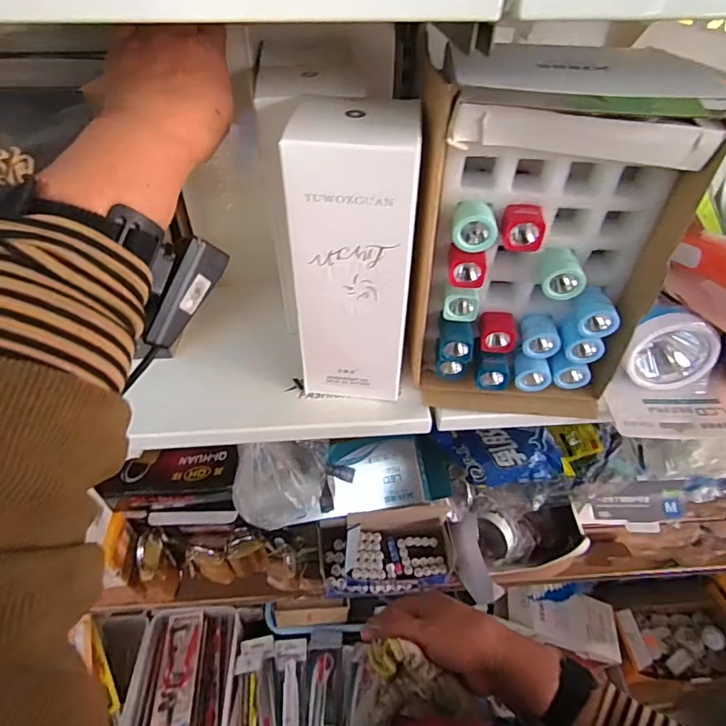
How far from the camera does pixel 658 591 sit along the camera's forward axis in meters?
1.13

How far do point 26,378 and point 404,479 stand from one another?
1.517 feet

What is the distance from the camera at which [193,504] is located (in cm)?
65.3

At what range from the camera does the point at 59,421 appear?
0.20 meters

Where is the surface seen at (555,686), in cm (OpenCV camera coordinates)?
(15.5, 25.1, 42.7)

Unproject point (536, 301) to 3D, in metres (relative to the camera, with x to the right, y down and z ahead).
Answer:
(0.143, -0.055, 0.390)

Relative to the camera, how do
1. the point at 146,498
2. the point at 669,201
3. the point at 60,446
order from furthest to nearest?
1. the point at 146,498
2. the point at 669,201
3. the point at 60,446

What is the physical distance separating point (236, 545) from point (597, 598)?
785 mm

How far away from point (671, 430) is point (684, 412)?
0.03m

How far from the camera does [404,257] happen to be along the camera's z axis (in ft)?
1.04

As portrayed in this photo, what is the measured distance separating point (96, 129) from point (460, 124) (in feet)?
0.67

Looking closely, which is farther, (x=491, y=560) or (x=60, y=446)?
(x=491, y=560)

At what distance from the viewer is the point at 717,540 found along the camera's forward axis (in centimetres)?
88.8

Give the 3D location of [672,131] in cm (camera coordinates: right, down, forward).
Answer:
(18.2, -13.8, 26.1)

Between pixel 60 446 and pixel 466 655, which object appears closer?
pixel 60 446

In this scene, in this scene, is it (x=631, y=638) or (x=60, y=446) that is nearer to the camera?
(x=60, y=446)

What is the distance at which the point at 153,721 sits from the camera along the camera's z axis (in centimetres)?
100.0

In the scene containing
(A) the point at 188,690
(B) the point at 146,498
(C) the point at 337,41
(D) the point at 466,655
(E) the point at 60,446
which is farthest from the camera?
(A) the point at 188,690

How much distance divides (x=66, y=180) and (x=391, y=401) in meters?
0.30

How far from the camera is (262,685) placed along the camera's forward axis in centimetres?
104.0

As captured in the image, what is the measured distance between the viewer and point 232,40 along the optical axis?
0.35m

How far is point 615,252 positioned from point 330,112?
24.3 cm

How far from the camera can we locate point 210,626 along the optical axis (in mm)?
1097
